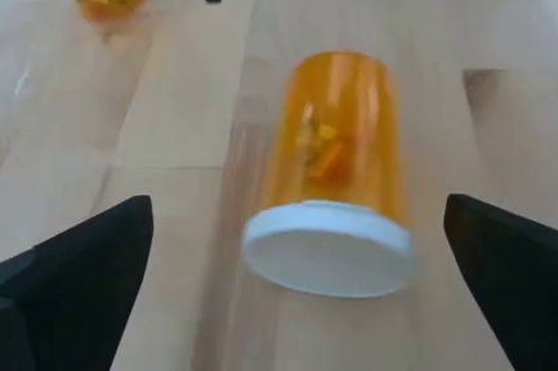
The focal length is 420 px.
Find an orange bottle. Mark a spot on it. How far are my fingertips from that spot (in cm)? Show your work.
Where the fingertips would meet: pixel (302, 215), depth ≈ 11.0 cm
Orange bottle: pixel (327, 237), depth ≈ 9.8 cm
Ahead = object depth - fingertip depth = 9.8 - 11.0 = -1.2 cm
Right of the fingertips ≈ 0.5 cm
Down from the fingertips ≈ 0.3 cm
Distance = √(ahead² + right² + down²) = √((-1.2)² + 0.5² + 0.3²) = 1.3 cm
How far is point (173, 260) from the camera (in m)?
0.14
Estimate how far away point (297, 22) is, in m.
0.20
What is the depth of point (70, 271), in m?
0.07
